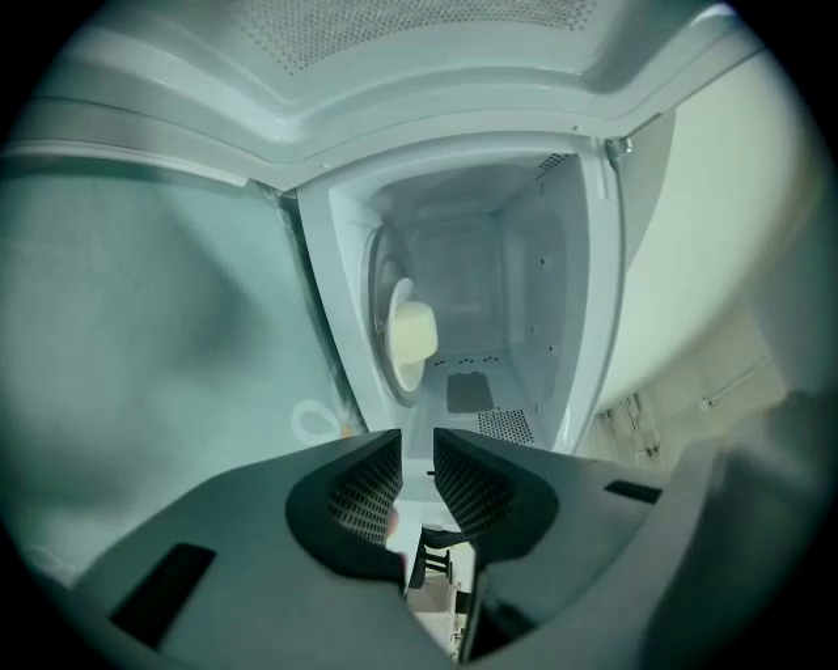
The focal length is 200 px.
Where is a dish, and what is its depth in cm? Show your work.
Location: (409, 333)
Opposite edges: (408, 300), (418, 362)
Size in pixels = sqrt((418 - 408)**2 + (362 - 300)**2) = 63 px
Physical size ~ 6.8 cm
Depth = focal length * physical size / size in pixels = 200 * 6.8 / 63 = 21.6 cm
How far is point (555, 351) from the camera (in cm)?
17.9
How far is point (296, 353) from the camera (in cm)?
14.4
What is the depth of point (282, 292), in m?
0.133
